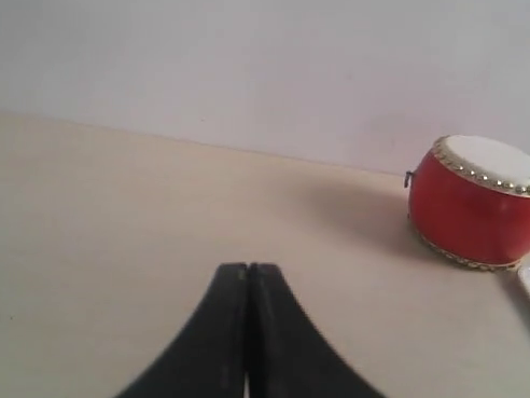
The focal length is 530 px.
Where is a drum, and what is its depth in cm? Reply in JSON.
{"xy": [482, 201], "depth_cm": 50.9}
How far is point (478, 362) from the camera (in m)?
0.42
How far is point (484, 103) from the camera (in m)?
0.67
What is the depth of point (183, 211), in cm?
54.5
